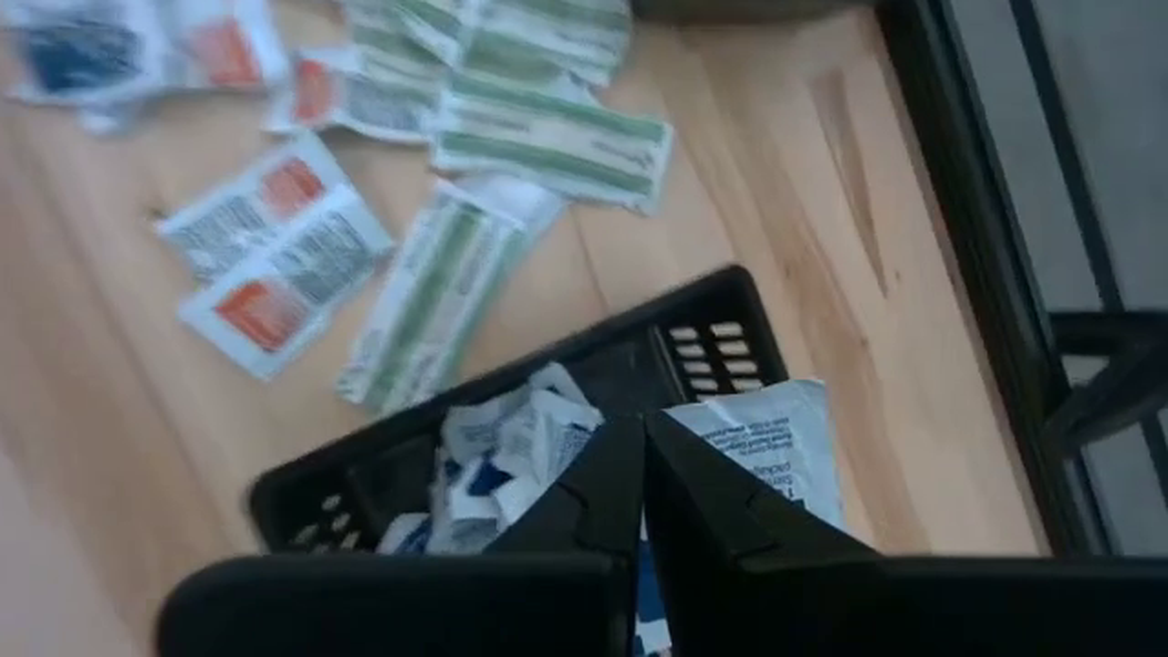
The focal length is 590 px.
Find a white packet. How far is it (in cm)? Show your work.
Position in the image: (261, 312)
Endpoints: (219, 346), (378, 221)
Span in the image = sqrt((378 - 219)**2 + (346 - 221)**2) = 202 px
True span ~ 6.4 cm
Depth = focal length * true span / span in the image = 590 * 6.4 / 202 = 18.7 cm
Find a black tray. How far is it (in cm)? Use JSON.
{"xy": [683, 349], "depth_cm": 22.6}
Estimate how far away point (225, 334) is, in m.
0.187
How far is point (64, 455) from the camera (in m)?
0.174
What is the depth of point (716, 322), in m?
0.201
